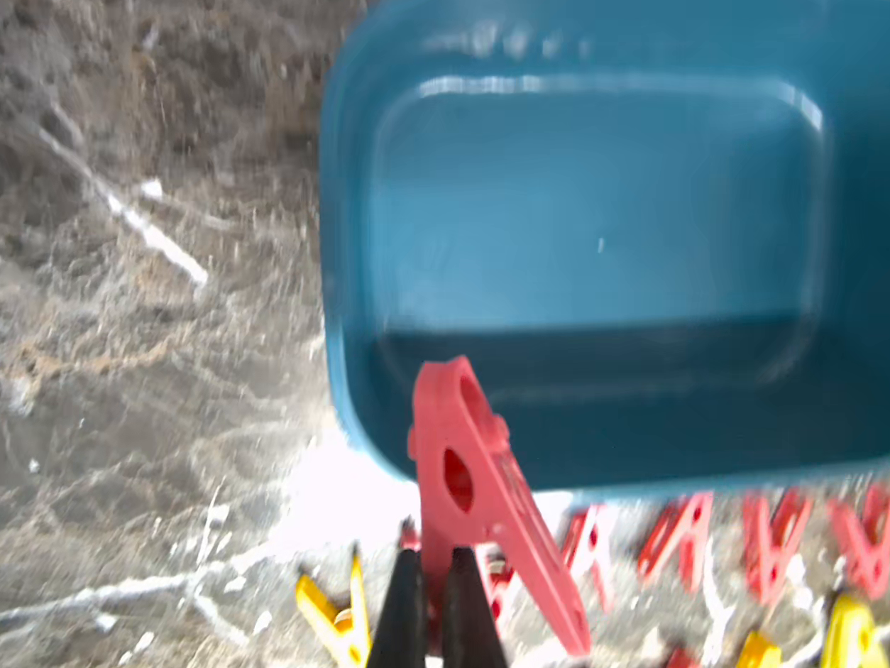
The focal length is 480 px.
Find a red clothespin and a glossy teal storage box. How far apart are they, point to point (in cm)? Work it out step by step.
Red clothespin: at (685, 519), depth ≈ 23.6 cm
Glossy teal storage box: at (671, 182), depth ≈ 22.1 cm
Offset in the image plane ≈ 15.3 cm
Depth offset = 23.6 − 22.1 = 1.5 cm
Straight-line distance = √(offset in the image plane² + depth offset²) = √(15.3² + 1.5²) = 15.4 cm
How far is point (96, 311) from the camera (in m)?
0.20
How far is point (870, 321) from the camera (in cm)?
21.7
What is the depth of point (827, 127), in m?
0.22
